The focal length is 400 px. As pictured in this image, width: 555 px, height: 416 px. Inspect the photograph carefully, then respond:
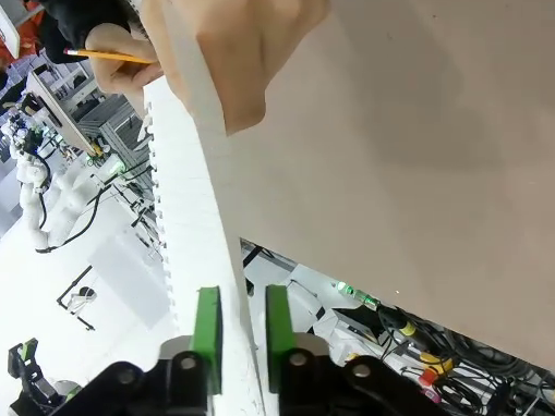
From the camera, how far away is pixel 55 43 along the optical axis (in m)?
2.135

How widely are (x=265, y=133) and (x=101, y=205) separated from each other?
2523 millimetres

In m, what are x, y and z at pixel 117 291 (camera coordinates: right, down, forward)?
(-1.128, 0.581, 2.595)

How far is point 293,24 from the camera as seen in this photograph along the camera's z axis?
0.139 m

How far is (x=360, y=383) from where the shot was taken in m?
0.091

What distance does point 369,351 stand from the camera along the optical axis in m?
1.121

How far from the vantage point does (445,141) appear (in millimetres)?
255

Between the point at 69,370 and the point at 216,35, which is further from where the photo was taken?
the point at 69,370

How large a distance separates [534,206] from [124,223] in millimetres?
2762

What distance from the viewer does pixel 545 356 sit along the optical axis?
12.98 inches

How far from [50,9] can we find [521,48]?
0.542 metres

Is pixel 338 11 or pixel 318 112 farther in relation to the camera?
pixel 318 112

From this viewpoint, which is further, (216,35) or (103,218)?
(103,218)

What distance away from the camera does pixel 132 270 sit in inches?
103.35

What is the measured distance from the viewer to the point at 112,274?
2595 millimetres

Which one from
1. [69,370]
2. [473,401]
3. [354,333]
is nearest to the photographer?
[473,401]

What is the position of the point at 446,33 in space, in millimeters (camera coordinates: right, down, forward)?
(94, -98, 193)

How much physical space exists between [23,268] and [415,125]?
10.662ft

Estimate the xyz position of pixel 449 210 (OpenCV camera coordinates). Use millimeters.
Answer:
(140, 2, 303)

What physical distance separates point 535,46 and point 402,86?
0.102m

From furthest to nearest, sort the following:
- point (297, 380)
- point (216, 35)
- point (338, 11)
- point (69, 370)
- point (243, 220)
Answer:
point (69, 370)
point (243, 220)
point (338, 11)
point (216, 35)
point (297, 380)

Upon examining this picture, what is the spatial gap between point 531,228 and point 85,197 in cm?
239.8

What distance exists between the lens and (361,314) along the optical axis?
1.002m
